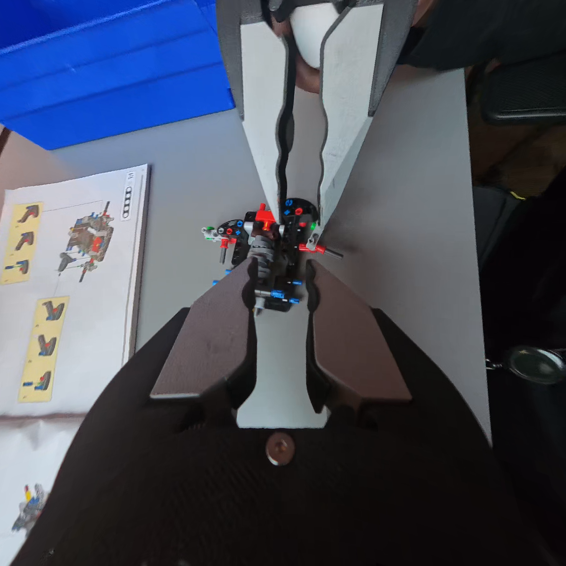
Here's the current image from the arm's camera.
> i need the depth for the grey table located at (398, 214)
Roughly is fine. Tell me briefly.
Along the camera's viewing axis, the grey table located at (398, 214) is 21 cm out.
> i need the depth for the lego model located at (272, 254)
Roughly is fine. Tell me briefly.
From the lens, the lego model located at (272, 254) is about 19 cm away.
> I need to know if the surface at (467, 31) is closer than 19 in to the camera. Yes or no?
yes
